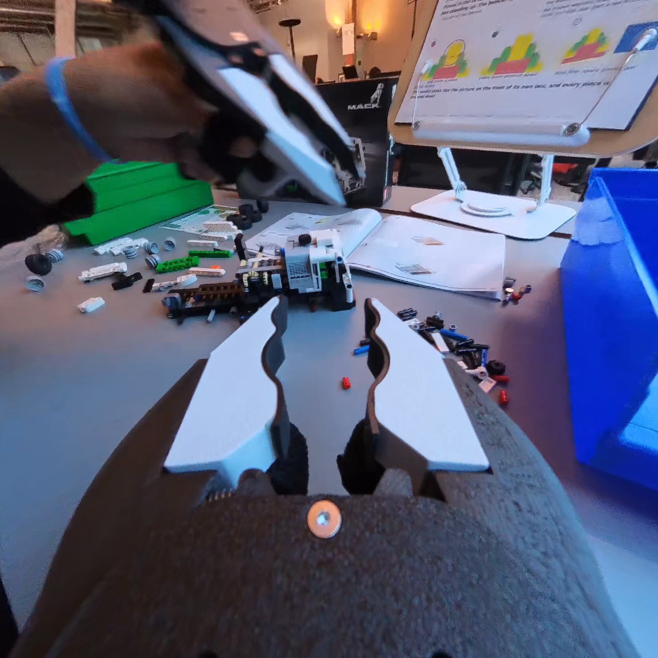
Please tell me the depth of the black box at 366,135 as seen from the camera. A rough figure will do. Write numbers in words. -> forty-eight centimetres
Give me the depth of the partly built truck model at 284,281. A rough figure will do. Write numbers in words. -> twenty-nine centimetres
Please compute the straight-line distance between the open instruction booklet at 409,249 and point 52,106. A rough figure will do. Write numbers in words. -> thirty-six centimetres
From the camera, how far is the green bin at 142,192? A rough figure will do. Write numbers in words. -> fifty-two centimetres
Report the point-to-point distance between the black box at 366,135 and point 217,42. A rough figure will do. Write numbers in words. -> thirty-eight centimetres
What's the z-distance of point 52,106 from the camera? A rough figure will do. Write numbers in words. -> eighteen centimetres
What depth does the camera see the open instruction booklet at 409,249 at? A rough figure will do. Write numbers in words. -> thirty-eight centimetres
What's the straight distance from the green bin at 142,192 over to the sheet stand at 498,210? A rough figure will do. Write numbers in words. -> sixty-four centimetres
